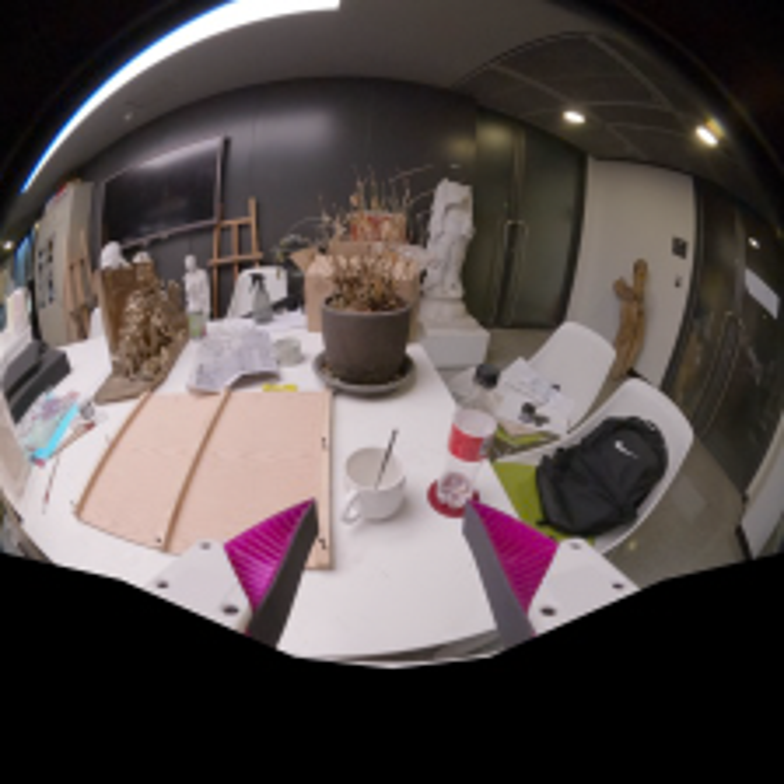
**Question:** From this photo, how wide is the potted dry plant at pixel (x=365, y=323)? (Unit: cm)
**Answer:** Close to 19.3 cm.

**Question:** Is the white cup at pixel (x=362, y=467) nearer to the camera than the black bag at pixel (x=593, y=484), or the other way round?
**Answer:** The white cup, I think.

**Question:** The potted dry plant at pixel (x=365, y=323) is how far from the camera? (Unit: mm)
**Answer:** Its depth is about 655 mm.

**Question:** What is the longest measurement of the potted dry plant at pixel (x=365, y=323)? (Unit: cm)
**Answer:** Best guess, 30.6 cm.

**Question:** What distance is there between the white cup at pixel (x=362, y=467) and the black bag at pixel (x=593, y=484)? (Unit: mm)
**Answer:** approx 700 mm

